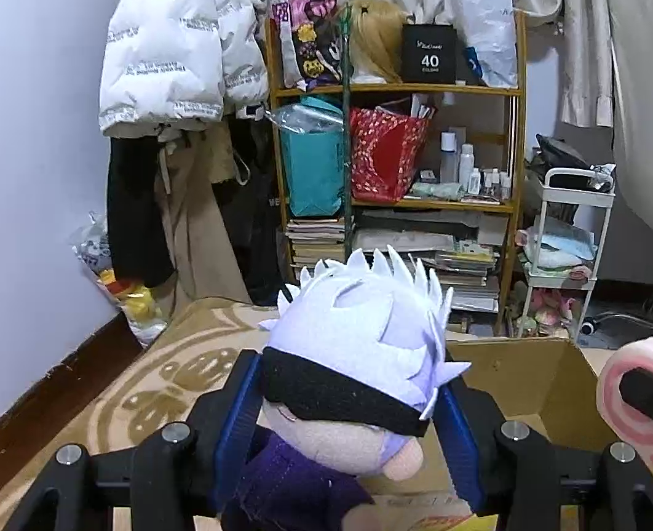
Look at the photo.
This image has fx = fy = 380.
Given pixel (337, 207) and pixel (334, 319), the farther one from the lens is pixel (337, 207).
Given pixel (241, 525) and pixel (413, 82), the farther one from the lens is pixel (413, 82).
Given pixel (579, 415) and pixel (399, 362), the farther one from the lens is pixel (579, 415).
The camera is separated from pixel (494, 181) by 101 centimeters.
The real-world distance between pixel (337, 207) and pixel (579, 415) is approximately 86 centimeters.
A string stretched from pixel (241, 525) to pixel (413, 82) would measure 101 centimeters.
